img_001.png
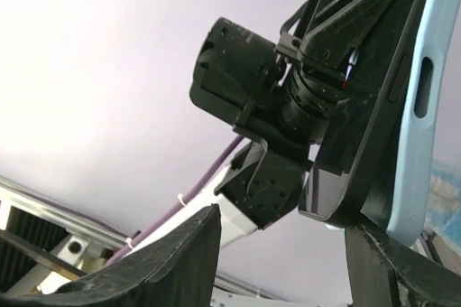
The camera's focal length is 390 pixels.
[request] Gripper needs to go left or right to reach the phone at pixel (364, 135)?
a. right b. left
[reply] a
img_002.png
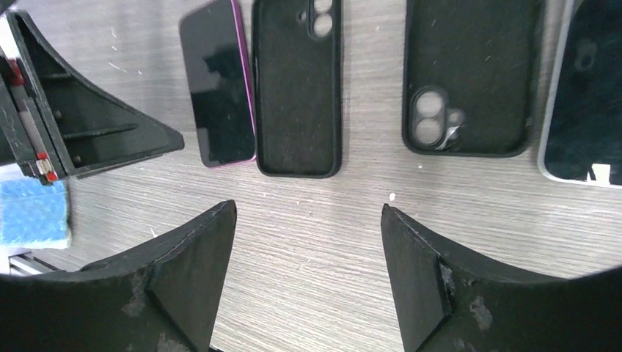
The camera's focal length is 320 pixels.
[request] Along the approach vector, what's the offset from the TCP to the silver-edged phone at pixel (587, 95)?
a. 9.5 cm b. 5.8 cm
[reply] b
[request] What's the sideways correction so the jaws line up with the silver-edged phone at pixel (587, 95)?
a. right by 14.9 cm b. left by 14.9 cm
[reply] a
